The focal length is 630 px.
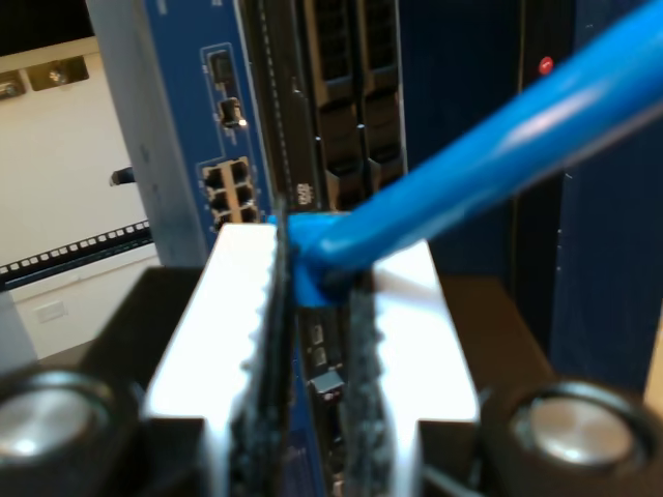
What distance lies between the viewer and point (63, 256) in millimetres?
1095

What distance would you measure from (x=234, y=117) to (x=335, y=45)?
58 mm

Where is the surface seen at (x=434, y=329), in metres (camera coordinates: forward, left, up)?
(0.080, -0.012, -0.011)

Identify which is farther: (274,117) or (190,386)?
(274,117)

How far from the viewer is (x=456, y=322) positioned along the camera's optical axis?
83 mm

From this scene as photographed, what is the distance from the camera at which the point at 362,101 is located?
0.312 meters

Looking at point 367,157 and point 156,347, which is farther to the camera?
point 367,157

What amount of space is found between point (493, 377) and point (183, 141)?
0.245m

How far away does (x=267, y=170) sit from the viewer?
1.023 ft

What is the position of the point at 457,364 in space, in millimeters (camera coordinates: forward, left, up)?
(74, -14, -14)

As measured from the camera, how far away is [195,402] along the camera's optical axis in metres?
0.067

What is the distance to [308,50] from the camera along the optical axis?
0.954 feet

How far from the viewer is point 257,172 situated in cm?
31.1

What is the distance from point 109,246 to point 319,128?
2.899 feet

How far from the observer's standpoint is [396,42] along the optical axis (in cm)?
30.5

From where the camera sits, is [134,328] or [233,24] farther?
[233,24]

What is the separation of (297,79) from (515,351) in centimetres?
24.1

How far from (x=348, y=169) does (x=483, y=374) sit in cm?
25.8

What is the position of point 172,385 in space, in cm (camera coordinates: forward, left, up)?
(6.9, 1.8, -1.5)

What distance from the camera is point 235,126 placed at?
29.8cm

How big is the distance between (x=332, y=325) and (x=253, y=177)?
0.496 feet
